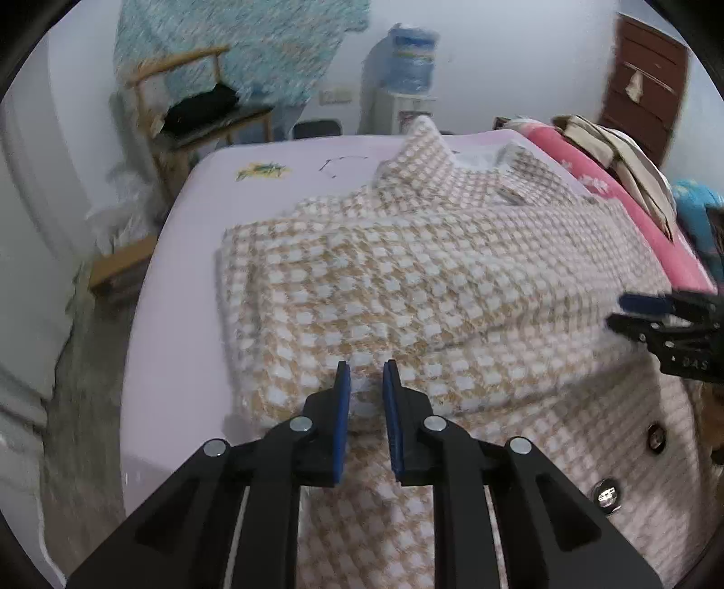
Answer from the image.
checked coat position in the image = (407,281)
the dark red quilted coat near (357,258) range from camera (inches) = No dark red quilted coat visible.
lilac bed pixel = (180,253)
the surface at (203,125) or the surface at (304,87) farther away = surface at (304,87)
